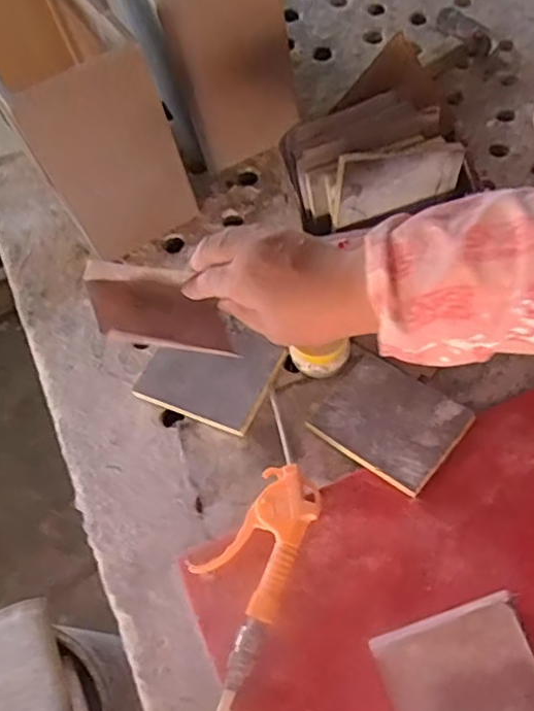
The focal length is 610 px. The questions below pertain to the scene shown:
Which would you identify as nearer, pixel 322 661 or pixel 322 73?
pixel 322 661

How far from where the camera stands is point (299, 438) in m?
0.579

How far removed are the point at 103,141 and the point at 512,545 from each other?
513 mm

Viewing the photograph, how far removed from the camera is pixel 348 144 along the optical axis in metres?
0.574

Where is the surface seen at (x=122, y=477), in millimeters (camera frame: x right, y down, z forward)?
(-134, 118, 589)

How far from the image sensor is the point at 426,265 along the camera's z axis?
1.242ft

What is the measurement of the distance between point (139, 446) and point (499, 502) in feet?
1.121

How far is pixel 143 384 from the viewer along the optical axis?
1.994ft

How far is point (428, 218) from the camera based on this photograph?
0.394 meters

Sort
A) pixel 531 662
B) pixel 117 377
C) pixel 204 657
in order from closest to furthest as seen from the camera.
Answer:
pixel 531 662, pixel 204 657, pixel 117 377

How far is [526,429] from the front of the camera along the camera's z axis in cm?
53.6

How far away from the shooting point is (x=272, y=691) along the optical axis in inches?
18.11

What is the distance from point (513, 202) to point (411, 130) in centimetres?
26.6

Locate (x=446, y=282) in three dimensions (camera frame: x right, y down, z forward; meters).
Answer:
(0.109, -0.042, 0.368)

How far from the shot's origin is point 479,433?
54.3cm

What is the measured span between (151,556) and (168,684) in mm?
109

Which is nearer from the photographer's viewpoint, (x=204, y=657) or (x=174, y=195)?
(x=204, y=657)

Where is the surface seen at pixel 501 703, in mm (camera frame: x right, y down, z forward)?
(180, 269, 424)

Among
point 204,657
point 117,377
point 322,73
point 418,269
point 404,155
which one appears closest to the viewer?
point 418,269

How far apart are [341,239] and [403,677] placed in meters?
0.390

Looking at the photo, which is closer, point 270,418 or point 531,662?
point 531,662

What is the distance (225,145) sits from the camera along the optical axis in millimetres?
751

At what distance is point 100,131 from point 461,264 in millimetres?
378
